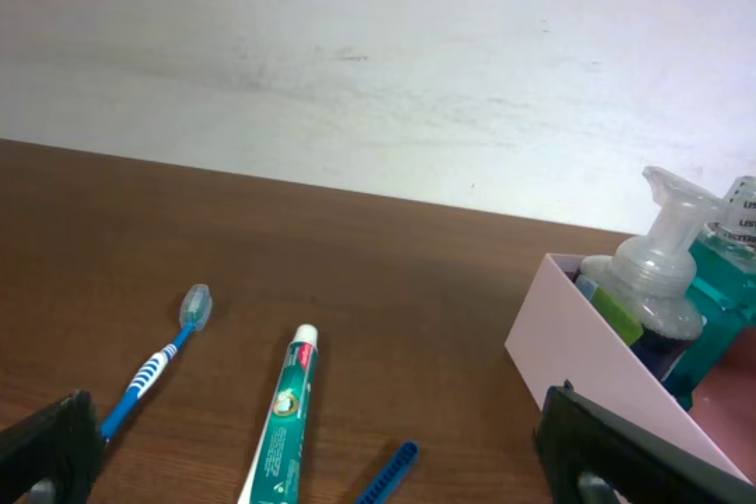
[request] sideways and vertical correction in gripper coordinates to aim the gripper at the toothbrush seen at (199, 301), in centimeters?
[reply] Left: 9.6 centimetres; down: 11.7 centimetres
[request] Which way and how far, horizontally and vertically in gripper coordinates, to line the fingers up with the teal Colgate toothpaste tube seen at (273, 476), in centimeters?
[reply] Left: 2.6 centimetres; down: 14.4 centimetres
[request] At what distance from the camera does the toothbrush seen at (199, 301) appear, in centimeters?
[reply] 35.3 centimetres
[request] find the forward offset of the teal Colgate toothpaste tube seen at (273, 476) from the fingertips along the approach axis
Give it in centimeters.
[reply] 9.6 centimetres
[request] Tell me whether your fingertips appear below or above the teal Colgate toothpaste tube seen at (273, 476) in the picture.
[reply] Above
